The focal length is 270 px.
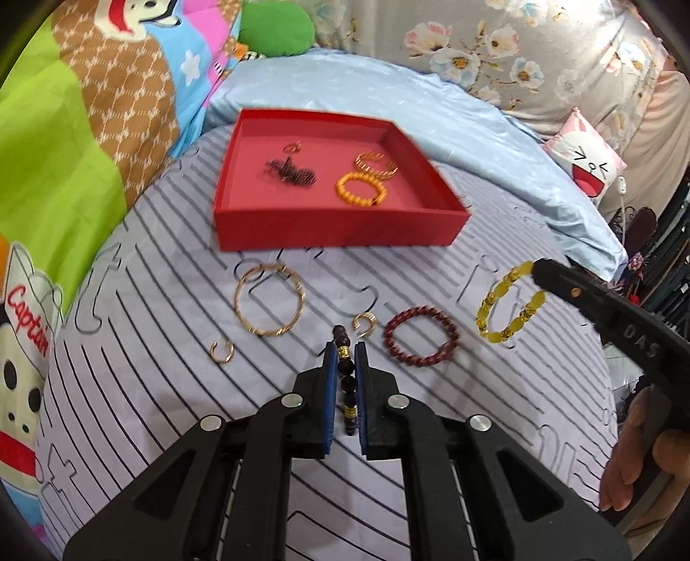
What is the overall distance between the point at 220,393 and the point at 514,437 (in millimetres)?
243

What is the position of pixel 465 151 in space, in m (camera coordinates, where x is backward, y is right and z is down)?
(-0.424, 0.228, -0.245)

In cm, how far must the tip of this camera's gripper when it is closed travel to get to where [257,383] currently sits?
7.6

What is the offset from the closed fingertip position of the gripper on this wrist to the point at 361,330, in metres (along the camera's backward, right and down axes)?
(-0.074, 0.014, 0.004)

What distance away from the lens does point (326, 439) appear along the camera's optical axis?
2.61 inches

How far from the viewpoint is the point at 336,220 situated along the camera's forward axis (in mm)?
214

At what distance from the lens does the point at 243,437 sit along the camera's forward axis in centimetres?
6.6

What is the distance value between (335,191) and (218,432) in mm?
279

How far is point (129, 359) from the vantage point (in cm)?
14.3

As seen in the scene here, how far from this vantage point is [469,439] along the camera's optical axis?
6.0cm

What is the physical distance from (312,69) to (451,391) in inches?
31.26

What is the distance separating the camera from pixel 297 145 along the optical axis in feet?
1.11

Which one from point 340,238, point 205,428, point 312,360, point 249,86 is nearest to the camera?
point 205,428

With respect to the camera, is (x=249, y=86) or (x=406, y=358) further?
(x=249, y=86)

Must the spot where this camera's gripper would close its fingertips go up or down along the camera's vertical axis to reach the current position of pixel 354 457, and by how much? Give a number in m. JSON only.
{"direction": "down", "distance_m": 0.082}

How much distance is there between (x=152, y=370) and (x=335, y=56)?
1110 mm

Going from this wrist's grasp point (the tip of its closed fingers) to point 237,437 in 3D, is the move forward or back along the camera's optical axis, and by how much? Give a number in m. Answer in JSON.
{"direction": "back", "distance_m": 0.065}

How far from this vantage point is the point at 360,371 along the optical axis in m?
0.10

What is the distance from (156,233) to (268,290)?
0.14 m

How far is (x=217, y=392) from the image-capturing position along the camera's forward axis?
15.3 cm

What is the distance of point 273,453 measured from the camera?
0.183 feet

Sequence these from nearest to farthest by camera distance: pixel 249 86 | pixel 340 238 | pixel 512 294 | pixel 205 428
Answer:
pixel 205 428 → pixel 340 238 → pixel 512 294 → pixel 249 86

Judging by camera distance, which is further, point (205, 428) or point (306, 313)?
point (306, 313)

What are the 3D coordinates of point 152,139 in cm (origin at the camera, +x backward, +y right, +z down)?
(-22.9, -23.7, -17.4)

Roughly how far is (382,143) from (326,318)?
1.102 feet

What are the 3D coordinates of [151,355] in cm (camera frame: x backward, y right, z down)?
(-15.1, -14.1, 5.5)

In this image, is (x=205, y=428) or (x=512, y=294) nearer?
(x=205, y=428)
